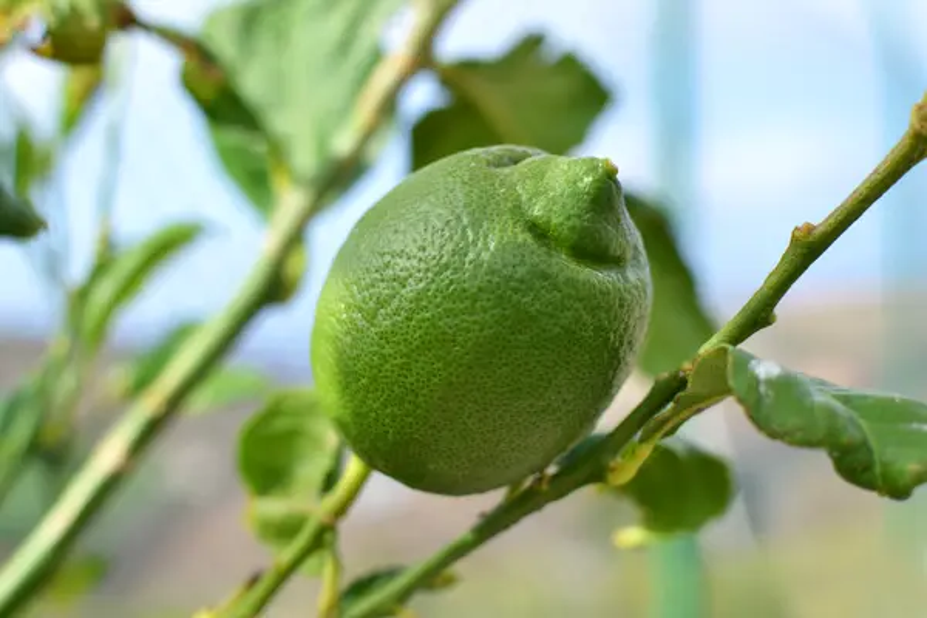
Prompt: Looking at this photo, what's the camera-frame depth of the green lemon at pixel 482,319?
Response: Approx. 26.9 centimetres

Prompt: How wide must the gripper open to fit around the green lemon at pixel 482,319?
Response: Approx. 6.7 centimetres

